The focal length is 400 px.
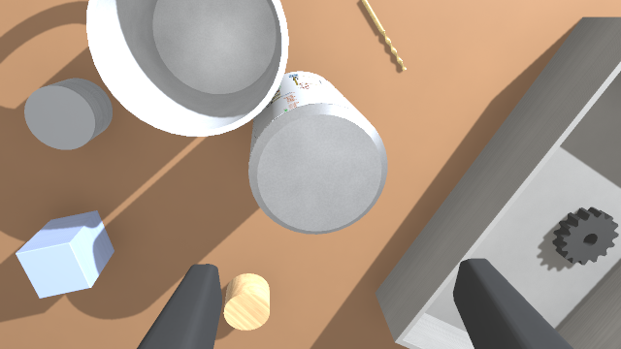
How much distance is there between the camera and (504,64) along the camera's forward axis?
0.302 m

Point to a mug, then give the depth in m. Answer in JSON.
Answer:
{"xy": [190, 59], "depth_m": 0.273}

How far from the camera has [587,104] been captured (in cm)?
25.5

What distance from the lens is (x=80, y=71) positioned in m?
0.272

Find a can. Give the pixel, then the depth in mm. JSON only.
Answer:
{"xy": [314, 158], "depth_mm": 183}

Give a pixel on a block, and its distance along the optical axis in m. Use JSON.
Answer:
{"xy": [66, 254], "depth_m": 0.267}

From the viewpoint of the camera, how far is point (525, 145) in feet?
0.936

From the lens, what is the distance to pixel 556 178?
0.339 m

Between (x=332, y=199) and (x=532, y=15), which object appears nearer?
(x=332, y=199)

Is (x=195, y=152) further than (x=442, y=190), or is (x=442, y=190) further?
(x=442, y=190)

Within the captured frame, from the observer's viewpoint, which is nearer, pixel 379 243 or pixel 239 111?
pixel 239 111

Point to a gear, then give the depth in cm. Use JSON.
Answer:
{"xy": [585, 236], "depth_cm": 34.8}

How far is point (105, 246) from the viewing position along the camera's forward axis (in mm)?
310

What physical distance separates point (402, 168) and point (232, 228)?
14.5 centimetres

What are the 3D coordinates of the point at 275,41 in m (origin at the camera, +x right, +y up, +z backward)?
(-0.024, 0.091, -0.275)

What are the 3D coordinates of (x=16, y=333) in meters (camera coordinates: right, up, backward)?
(-0.249, -0.134, -0.341)

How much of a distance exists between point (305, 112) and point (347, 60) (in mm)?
128

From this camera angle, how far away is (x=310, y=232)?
198 millimetres

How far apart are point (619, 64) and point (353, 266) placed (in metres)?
0.237

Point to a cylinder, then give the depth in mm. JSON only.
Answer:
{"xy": [68, 113], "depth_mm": 251}

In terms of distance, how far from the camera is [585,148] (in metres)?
0.332

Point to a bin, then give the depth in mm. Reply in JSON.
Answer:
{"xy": [535, 213], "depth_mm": 350}

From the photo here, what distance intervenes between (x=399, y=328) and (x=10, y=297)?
315 millimetres
